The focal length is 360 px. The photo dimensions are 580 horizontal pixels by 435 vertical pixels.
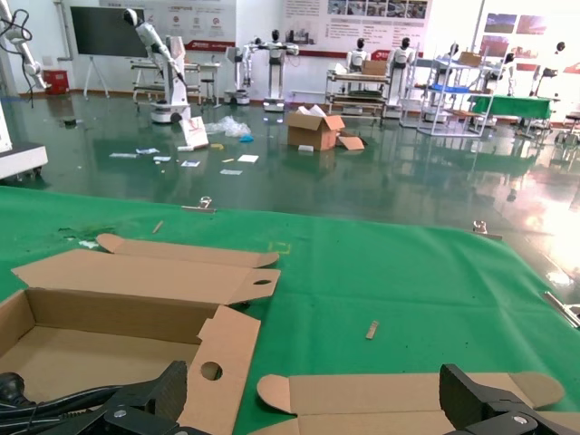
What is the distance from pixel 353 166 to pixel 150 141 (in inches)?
91.00

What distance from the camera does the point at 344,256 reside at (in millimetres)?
609

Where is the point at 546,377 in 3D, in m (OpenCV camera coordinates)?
(0.275, 0.170, 0.379)

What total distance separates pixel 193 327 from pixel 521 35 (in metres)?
6.173

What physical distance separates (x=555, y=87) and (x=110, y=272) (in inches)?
241.52

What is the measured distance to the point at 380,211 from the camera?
106.88 inches

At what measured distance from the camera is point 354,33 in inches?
211.80

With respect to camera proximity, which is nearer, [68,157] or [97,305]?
[97,305]

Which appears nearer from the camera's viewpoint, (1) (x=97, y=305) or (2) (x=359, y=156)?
(1) (x=97, y=305)

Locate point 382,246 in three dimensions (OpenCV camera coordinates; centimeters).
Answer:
(16.5, 4.9, 64.5)

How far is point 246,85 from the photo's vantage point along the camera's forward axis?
5.800 meters

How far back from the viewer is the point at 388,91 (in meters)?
5.313

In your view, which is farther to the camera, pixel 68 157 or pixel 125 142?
pixel 125 142

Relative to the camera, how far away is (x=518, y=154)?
431.1 cm

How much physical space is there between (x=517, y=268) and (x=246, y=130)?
13.921 feet

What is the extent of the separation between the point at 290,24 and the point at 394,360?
5912 mm

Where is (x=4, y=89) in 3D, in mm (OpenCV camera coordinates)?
(-4356, -1984, 5331)

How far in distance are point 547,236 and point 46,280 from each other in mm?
2886

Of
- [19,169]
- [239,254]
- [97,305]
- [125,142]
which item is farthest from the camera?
[125,142]

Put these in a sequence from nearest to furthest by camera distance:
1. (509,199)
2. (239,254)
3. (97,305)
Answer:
(97,305)
(239,254)
(509,199)

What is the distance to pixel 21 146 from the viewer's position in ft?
8.579

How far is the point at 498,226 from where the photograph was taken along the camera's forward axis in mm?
2546

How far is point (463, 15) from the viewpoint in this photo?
502.3 cm
